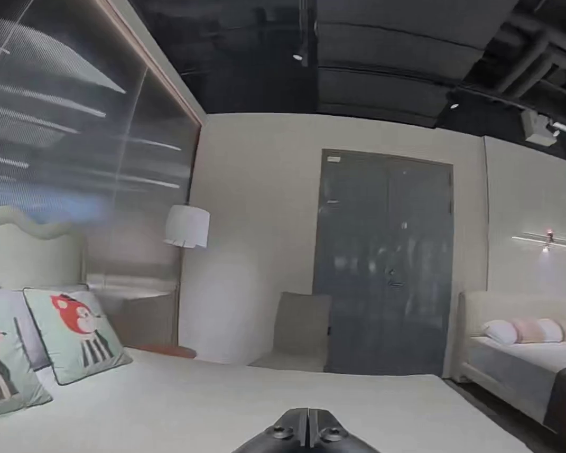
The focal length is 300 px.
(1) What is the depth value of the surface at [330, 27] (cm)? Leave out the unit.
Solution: 198.4
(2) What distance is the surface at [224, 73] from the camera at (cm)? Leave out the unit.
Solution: 350.7
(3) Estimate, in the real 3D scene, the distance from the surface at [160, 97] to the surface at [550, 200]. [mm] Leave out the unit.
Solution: 4441
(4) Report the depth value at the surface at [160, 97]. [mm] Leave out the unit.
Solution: 2459
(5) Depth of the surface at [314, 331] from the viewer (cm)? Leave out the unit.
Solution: 193.9
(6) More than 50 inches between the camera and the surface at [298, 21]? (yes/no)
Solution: yes
